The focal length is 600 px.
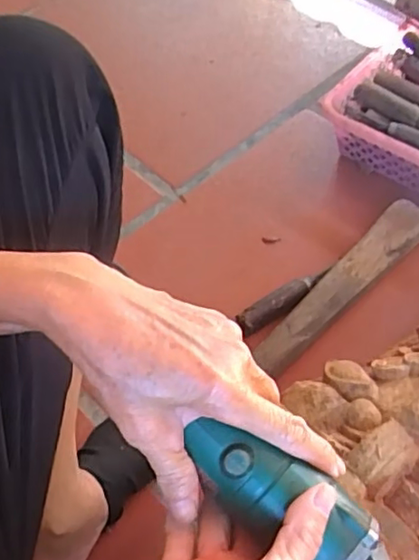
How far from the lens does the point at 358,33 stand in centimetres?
103.1

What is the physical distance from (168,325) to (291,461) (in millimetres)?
96

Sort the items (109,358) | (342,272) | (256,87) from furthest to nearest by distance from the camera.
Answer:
(256,87) > (342,272) > (109,358)

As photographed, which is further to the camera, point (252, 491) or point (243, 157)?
point (243, 157)

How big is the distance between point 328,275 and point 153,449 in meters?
0.42

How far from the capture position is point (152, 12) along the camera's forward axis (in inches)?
42.35

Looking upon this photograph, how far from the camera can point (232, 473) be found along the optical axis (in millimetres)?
296

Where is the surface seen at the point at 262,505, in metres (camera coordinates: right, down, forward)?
(0.028, 0.117, 0.301)

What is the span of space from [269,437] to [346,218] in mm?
526

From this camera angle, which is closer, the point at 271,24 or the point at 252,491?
the point at 252,491

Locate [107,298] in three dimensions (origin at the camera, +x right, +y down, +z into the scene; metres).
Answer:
(-0.049, 0.009, 0.293)

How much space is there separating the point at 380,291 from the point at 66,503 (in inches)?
17.95

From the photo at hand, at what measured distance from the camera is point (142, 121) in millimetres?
929

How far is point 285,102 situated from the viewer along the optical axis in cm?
92.5

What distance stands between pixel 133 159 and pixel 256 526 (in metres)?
0.65

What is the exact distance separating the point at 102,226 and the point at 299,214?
450mm

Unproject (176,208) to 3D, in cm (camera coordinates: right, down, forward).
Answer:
(-4.4, -9.4, 81.4)

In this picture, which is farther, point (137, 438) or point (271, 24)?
point (271, 24)

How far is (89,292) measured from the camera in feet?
0.96

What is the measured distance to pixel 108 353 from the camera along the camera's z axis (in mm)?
282

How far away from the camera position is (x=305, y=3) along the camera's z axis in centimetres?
107.3

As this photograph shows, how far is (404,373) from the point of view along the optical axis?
0.43 meters

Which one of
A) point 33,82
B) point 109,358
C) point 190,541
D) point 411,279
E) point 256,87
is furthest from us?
point 256,87
